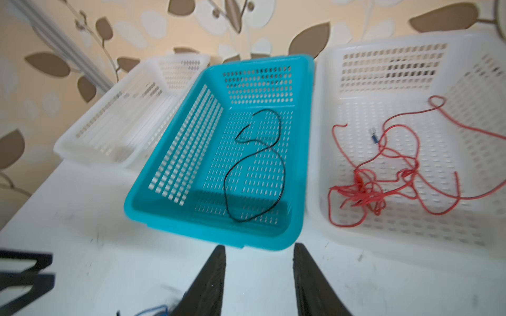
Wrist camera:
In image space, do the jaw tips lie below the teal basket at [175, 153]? Yes.
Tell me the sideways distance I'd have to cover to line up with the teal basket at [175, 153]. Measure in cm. 16.0 cm left.
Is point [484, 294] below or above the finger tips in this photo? Below.
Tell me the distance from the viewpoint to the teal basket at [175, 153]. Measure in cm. 34.3 cm.
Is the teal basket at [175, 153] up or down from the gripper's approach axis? Down.
